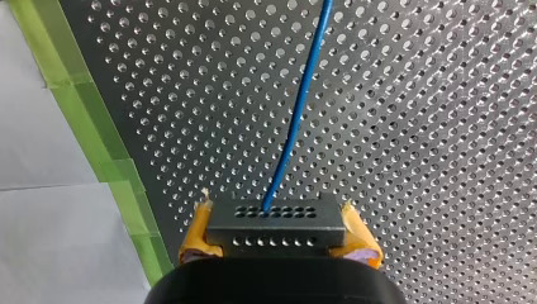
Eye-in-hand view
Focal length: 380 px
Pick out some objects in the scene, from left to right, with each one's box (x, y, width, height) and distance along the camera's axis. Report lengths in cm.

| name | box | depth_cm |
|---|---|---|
| white paper sheet | [0, 184, 148, 120] | 51.7 |
| white paper sheet | [0, 1, 98, 189] | 44.0 |
| green tape | [9, 0, 163, 284] | 37.2 |

